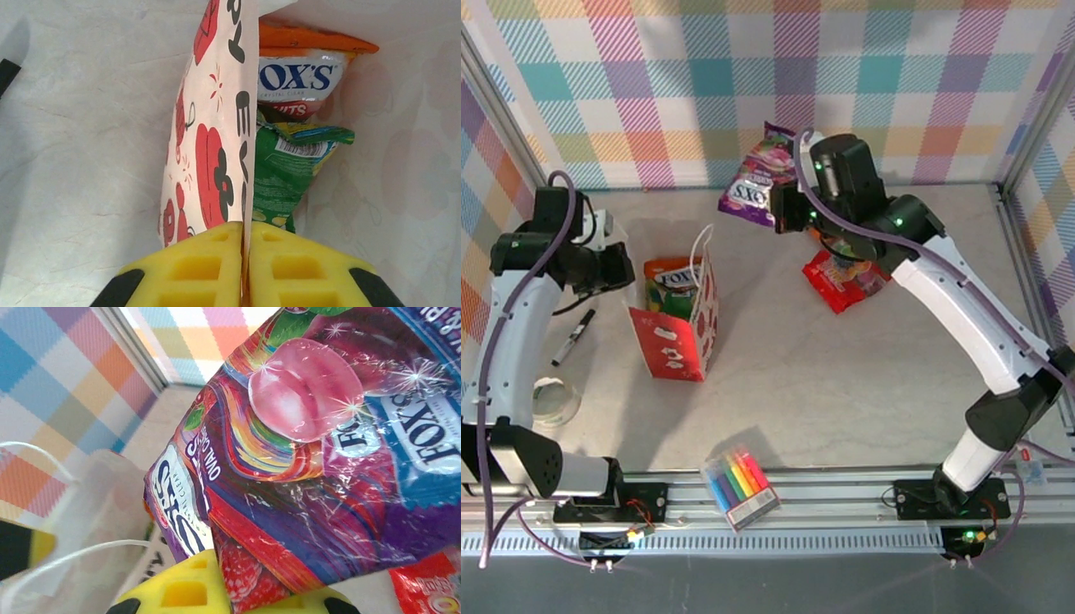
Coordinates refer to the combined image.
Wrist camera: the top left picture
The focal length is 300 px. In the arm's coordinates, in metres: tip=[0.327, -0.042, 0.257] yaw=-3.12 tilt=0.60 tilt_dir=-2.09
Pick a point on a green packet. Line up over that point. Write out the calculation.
Green packet: pixel (288, 168)
Where the gripper would land: (219, 214)
Offset right in the image ≈ 0.073 m
Offset up in the image ≈ 0.008 m
Image right, in the arm's axes = (cos(yaw), sin(yaw)) = (cos(-3.12), sin(-3.12)) = (-1.000, -0.022)
Image up, in the arm's axes = (-sin(yaw), cos(yaw)) = (0.022, -1.000)
Move = offset right × image right + offset up × image up = 0.073 × (-1.000, -0.022) + 0.008 × (0.022, -1.000) = (-0.073, -0.010) m
Target = tip + move = (0.327, -0.042) + (-0.073, -0.010) = (0.254, -0.052) m
Distance to move = √((-0.073)² + (-0.010)²) = 0.074 m
Lined up already (within 0.02 m)? 0.074 ≥ 0.02, so no
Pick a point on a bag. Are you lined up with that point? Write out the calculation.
Bag: pixel (223, 91)
Where the gripper would land: (219, 214)
Offset right in the image ≈ -0.006 m
Offset up in the image ≈ 0.045 m
Image right, in the arm's axes = (cos(yaw), sin(yaw)) = (cos(-3.12), sin(-3.12)) = (-1.000, -0.022)
Image up, in the arm's axes = (-sin(yaw), cos(yaw)) = (0.022, -1.000)
Move = offset right × image right + offset up × image up = -0.006 × (-1.000, -0.022) + 0.045 × (0.022, -1.000) = (0.007, -0.045) m
Target = tip + move = (0.327, -0.042) + (0.007, -0.045) = (0.334, -0.087) m
Distance to move = √(0.007² + (-0.045)²) = 0.046 m
Lined up (within 0.02 m)? 0.046 ≥ 0.02, so no
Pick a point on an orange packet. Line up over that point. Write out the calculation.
Orange packet: pixel (313, 39)
Where the gripper would land: (219, 214)
Offset right in the image ≈ 0.082 m
Offset up in the image ≈ 0.098 m
Image right, in the arm's axes = (cos(yaw), sin(yaw)) = (cos(-3.12), sin(-3.12)) = (-1.000, -0.022)
Image up, in the arm's axes = (-sin(yaw), cos(yaw)) = (0.022, -1.000)
Move = offset right × image right + offset up × image up = 0.082 × (-1.000, -0.022) + 0.098 × (0.022, -1.000) = (-0.080, -0.100) m
Target = tip + move = (0.327, -0.042) + (-0.080, -0.100) = (0.247, -0.142) m
Distance to move = √((-0.080)² + (-0.100)²) = 0.128 m
Lined up already (within 0.02 m)? 0.128 ≥ 0.02, so no
